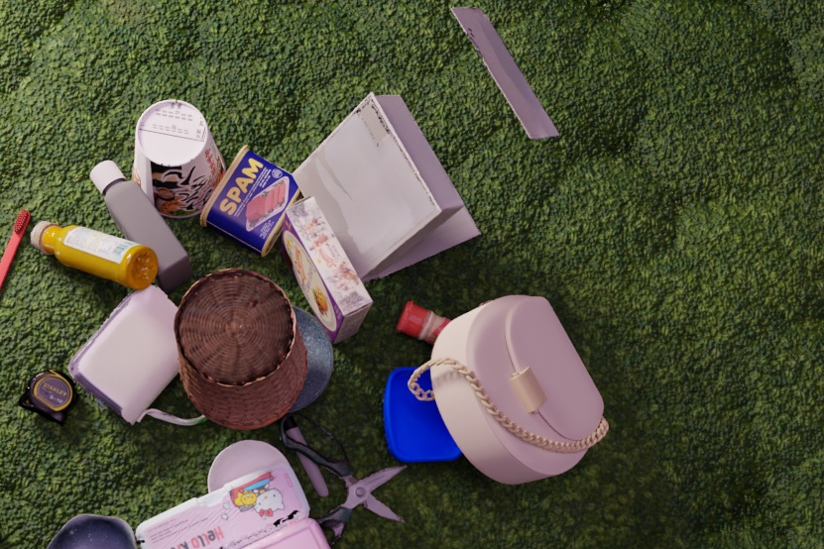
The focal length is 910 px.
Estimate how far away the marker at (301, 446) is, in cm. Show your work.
Edge pixels: (281, 420), (328, 495)
Physical size parallel to the image plane ≈ 10.9 cm
Size in pixels = √((328 - 281)² + (495 - 420)²) = 89 px
Distance = focal length × physical size / size in pixels = 910 × 10.9 / 89 = 111.4 cm
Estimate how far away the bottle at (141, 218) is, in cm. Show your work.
Edge pixels: (97, 164), (183, 283)
Physical size parallel to the image plane ≈ 18.4 cm
Size in pixels = √((183 - 97)² + (283 - 164)²) = 147 px
Distance = focal length × physical size / size in pixels = 910 × 18.4 / 147 = 113.9 cm
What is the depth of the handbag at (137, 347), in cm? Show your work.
Edge pixels: (137, 290), (136, 423)
Physical size parallel to the image plane ≈ 16.3 cm
Size in pixels = √((137 - 136)² + (423 - 290)²) = 133 px
Distance = focal length × physical size / size in pixels = 910 × 16.3 / 133 = 111.5 cm
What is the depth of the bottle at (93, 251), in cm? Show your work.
Edge pixels: (31, 232), (157, 274)
Physical size parallel to the image plane ≈ 16.2 cm
Size in pixels = √((157 - 31)² + (274 - 232)²) = 133 px
Distance = focal length × physical size / size in pixels = 910 × 16.2 / 133 = 110.8 cm
